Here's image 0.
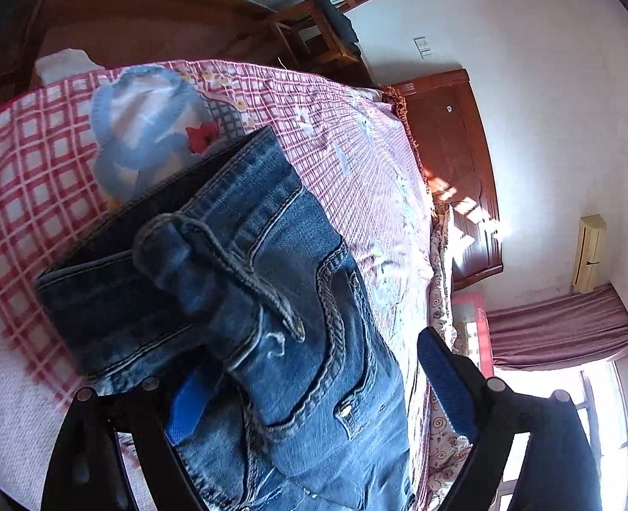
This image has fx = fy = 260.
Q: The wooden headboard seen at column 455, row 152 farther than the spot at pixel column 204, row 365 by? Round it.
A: 5 ft
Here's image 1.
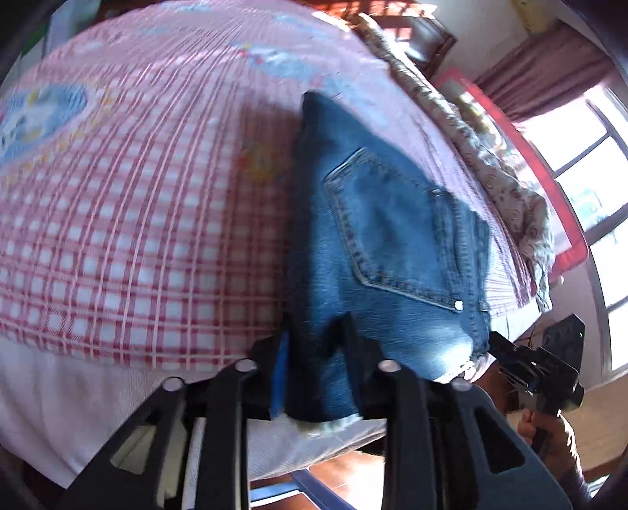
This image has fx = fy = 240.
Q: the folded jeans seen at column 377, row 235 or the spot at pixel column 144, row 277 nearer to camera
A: the spot at pixel column 144, row 277
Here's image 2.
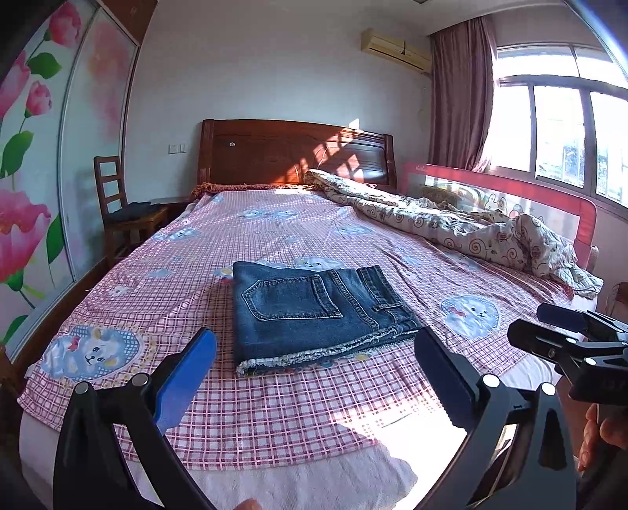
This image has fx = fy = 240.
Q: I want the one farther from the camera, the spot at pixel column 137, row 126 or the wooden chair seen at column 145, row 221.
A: the spot at pixel column 137, row 126
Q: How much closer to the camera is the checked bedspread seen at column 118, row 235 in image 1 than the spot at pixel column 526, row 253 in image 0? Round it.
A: 6 ft
